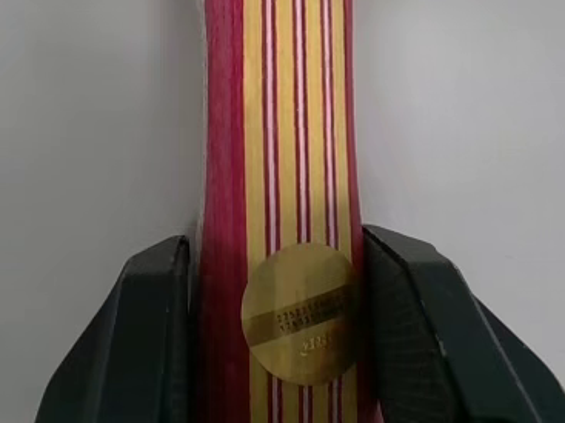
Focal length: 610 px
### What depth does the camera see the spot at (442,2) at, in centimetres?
Approx. 11.9 centimetres

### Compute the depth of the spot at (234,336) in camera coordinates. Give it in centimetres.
Approx. 8.2 centimetres

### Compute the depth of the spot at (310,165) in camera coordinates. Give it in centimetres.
Approx. 8.6 centimetres

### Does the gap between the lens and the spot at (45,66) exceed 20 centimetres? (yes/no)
No

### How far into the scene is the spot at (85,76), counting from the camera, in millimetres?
Approx. 98 millimetres

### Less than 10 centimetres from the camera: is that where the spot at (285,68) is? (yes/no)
Yes

